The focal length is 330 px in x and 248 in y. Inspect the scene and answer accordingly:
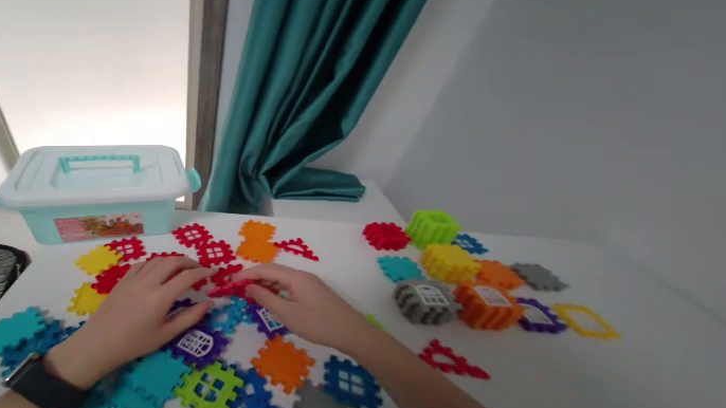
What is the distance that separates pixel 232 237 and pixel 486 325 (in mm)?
338

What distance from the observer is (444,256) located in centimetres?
55.6

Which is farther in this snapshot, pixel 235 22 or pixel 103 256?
pixel 235 22

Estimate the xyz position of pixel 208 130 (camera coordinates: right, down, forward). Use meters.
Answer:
(-0.468, -0.316, 0.982)

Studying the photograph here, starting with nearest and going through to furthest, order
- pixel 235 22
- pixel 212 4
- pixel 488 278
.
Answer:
1. pixel 488 278
2. pixel 212 4
3. pixel 235 22

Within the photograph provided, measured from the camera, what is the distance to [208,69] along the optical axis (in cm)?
82.1

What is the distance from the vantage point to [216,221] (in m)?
0.523

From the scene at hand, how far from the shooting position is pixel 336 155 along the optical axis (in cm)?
122.1

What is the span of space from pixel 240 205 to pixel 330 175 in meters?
0.382

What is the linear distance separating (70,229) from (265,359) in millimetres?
323

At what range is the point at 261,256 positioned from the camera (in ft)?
1.587

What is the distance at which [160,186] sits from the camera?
0.400m

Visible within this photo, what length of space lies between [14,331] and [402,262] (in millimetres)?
507

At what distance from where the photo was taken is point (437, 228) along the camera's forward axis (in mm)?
603

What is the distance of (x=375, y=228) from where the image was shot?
59.4 centimetres

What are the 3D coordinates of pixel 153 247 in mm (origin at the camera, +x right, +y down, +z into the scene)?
(-286, 94, 427)

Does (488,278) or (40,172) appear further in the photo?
(488,278)

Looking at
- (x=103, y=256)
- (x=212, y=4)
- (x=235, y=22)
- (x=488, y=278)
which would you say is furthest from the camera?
(x=235, y=22)

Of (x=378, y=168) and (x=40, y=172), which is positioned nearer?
(x=40, y=172)

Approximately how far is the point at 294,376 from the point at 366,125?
3.224 feet

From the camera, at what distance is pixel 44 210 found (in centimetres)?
30.8

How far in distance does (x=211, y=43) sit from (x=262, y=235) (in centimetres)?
71.9

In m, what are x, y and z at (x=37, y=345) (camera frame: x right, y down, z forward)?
(-0.312, 0.202, 0.264)
